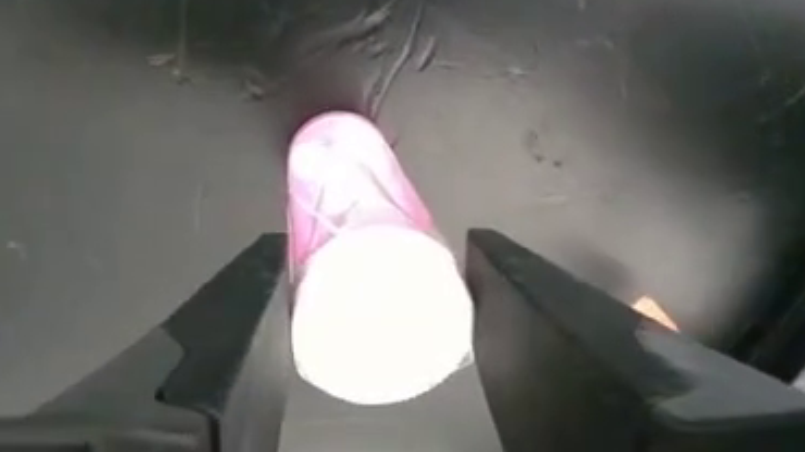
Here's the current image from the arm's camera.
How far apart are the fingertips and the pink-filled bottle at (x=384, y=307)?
1.9cm
